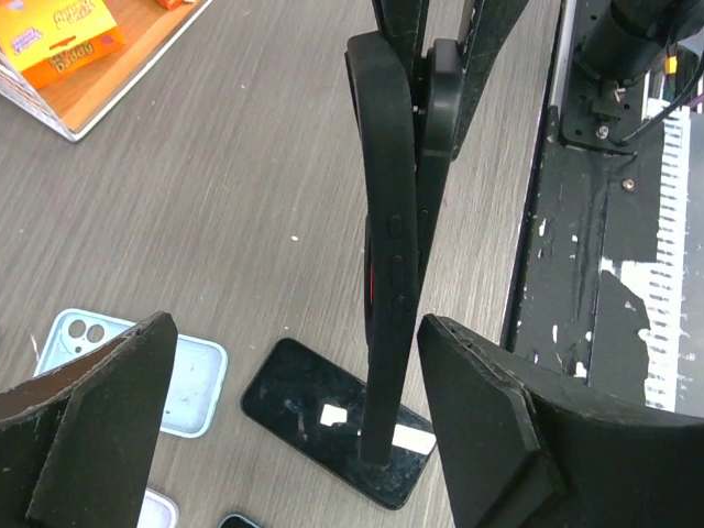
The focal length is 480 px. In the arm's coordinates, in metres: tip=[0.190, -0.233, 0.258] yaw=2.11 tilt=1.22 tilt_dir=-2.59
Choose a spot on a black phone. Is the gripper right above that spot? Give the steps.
Black phone: pixel (305, 396)
Going straight down, the gripper lands at: (324, 392)
Gap right in the image ≈ -0.015 m
Gap up in the image ≈ -0.002 m
Image right, in the arm's axes = (cos(yaw), sin(yaw)) = (cos(2.11), sin(2.11)) = (-0.513, 0.858)
Image up, in the arm's axes = (-sin(yaw), cos(yaw)) = (-0.858, -0.513)
Move = gap right × image right + gap up × image up = -0.015 × (-0.513, 0.858) + (-0.002) × (-0.858, -0.513) = (0.009, -0.012) m
Goal = tip + move = (0.190, -0.233) + (0.009, -0.012) = (0.199, -0.245) m
Length of the move = √(0.009² + (-0.012)²) = 0.015 m
Lined up (within 0.02 m)? 0.015 < 0.02, so yes
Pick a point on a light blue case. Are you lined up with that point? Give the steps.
Light blue case: pixel (201, 360)
Going straight down, the gripper lands at: (324, 392)
Gap right in the image ≈ -0.101 m
Gap up in the image ≈ 0.026 m
Image right, in the arm's axes = (cos(yaw), sin(yaw)) = (cos(2.11), sin(2.11)) = (-0.513, 0.858)
Image up, in the arm's axes = (-sin(yaw), cos(yaw)) = (-0.858, -0.513)
Move = gap right × image right + gap up × image up = -0.101 × (-0.513, 0.858) + 0.026 × (-0.858, -0.513) = (0.030, -0.100) m
Goal = tip + move = (0.190, -0.233) + (0.030, -0.100) = (0.220, -0.333) m
Length of the move = √(0.030² + (-0.100)²) = 0.104 m
Lined up (within 0.02 m)? 0.104 ≥ 0.02, so no
